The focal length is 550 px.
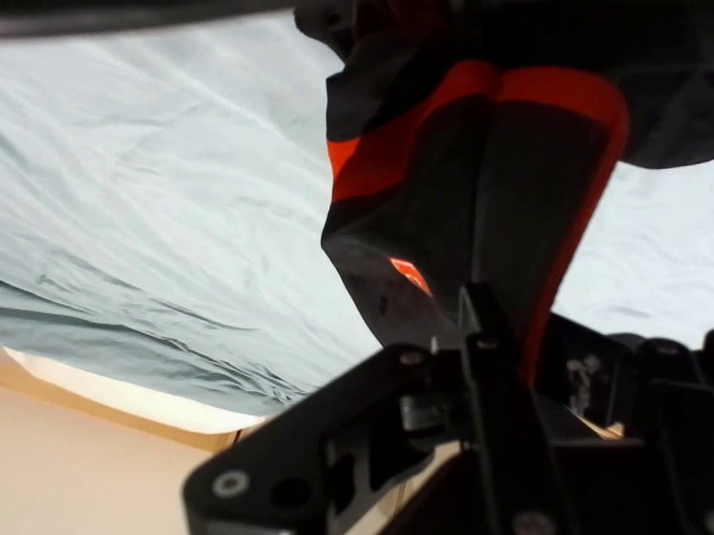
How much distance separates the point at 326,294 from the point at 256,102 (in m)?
0.40

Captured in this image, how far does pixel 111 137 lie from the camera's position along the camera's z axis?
0.61 meters

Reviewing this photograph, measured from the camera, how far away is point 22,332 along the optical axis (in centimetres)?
126.5

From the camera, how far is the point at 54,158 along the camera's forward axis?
693 millimetres

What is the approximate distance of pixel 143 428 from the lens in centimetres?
170.2

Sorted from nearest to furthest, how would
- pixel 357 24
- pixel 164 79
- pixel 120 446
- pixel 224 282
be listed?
pixel 357 24
pixel 164 79
pixel 224 282
pixel 120 446

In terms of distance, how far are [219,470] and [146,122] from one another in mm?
544

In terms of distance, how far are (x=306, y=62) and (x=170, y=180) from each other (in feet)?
0.95

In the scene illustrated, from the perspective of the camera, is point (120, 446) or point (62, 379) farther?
point (120, 446)

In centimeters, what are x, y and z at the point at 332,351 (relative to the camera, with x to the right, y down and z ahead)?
(-4.7, 16.9, 110.8)

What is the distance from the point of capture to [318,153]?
0.54m

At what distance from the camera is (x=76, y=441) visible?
160.9cm

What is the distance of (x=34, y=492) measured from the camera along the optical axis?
5.046ft

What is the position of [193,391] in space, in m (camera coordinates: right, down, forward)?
(-0.410, 0.315, 1.420)

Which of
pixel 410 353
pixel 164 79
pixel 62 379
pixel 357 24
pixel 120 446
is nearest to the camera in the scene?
pixel 410 353

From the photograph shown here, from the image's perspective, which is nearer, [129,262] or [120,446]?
[129,262]

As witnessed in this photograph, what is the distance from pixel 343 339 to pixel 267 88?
2.032 ft

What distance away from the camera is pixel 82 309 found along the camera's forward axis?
4.105 feet

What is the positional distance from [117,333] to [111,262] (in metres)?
0.42

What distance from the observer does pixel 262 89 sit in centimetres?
48.2

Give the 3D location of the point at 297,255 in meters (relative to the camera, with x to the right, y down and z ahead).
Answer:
(-0.081, -0.016, 0.756)

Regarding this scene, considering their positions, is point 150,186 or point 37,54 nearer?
point 37,54

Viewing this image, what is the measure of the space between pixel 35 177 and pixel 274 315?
42.1 centimetres
